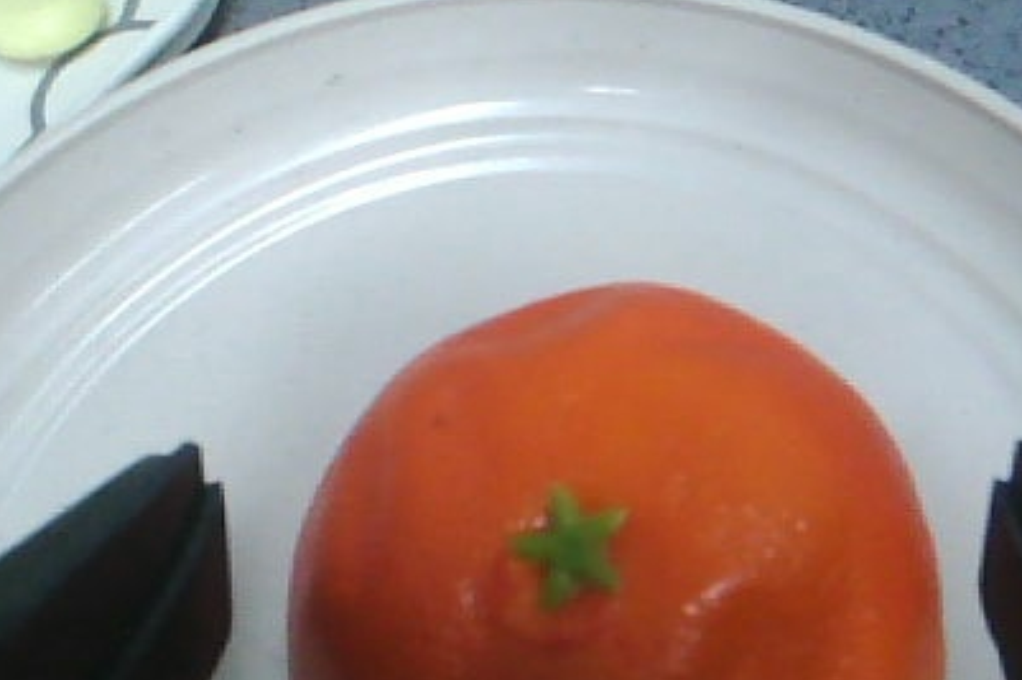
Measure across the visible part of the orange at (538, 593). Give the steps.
Actual size ≈ 6.4 cm
Edge pixels: (294, 593), (939, 593)
Size in the image = 939 − 294 = 645 px
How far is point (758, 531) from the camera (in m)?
0.114
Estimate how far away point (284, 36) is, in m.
0.191
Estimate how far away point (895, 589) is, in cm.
11.7
